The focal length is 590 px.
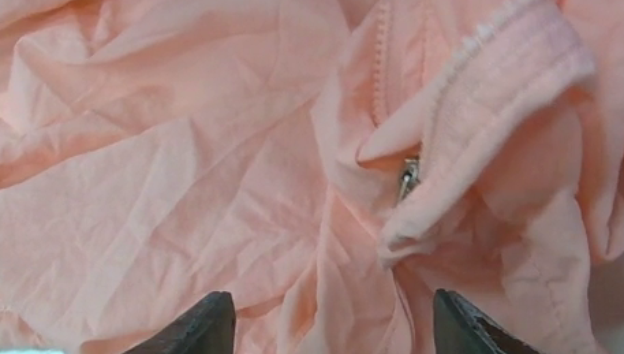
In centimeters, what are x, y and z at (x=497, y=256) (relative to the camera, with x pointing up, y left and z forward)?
(-2.2, -5.3, 16.3)

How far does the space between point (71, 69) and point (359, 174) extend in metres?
0.144

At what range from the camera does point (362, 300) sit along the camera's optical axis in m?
0.172

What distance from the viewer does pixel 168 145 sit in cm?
21.4

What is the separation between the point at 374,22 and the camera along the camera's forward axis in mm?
202

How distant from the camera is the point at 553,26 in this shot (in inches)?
4.86

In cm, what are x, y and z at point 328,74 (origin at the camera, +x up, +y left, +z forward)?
(3.5, -0.6, 21.1)

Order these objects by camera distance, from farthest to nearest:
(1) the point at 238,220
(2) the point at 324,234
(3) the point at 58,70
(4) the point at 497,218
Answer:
(3) the point at 58,70
(1) the point at 238,220
(2) the point at 324,234
(4) the point at 497,218

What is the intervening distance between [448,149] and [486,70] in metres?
0.020

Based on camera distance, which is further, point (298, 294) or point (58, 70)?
point (58, 70)

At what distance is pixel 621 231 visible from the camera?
0.486 feet

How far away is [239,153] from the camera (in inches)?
8.31

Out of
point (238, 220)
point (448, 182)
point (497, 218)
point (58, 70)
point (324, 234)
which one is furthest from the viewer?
point (58, 70)

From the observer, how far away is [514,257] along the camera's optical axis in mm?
156

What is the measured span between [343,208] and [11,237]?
12.3cm

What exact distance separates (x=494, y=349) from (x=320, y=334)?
0.076m

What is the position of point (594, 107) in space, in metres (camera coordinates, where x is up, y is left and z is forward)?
(0.017, -0.071, 0.146)

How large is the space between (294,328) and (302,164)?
59 millimetres

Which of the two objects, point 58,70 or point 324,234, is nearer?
point 324,234

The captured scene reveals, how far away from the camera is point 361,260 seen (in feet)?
0.575

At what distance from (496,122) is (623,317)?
0.098 metres

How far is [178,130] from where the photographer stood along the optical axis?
0.214m
